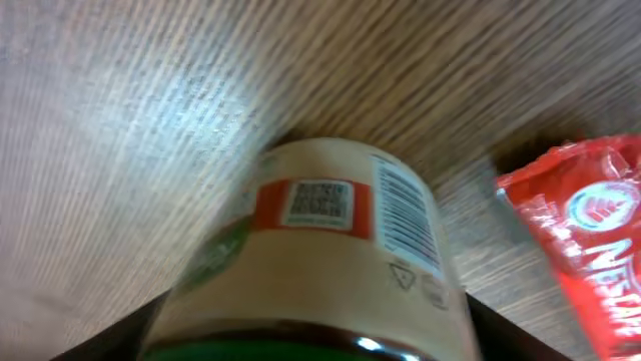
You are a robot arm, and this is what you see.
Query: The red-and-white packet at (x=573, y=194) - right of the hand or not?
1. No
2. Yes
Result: 2
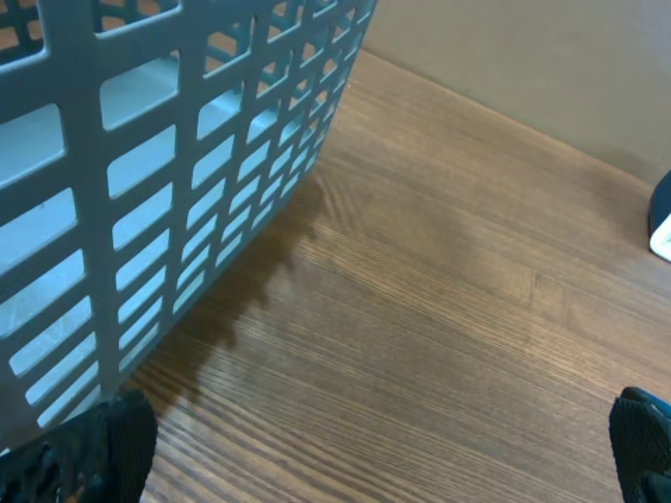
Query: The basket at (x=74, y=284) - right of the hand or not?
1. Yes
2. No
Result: 2
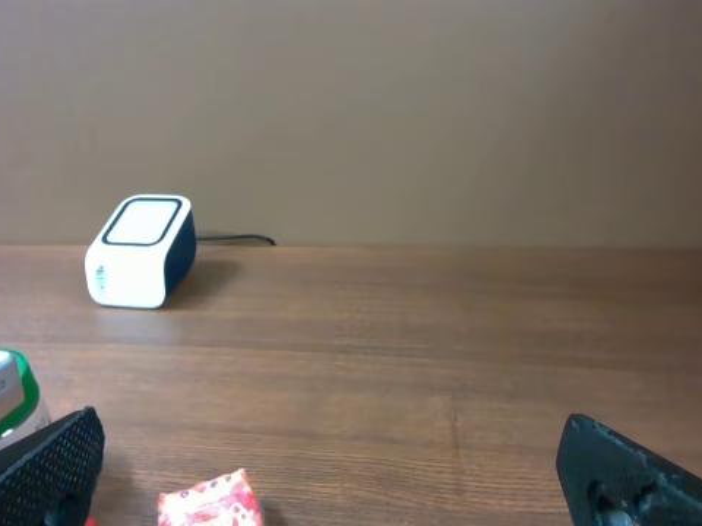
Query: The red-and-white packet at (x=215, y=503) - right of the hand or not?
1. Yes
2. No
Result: 2
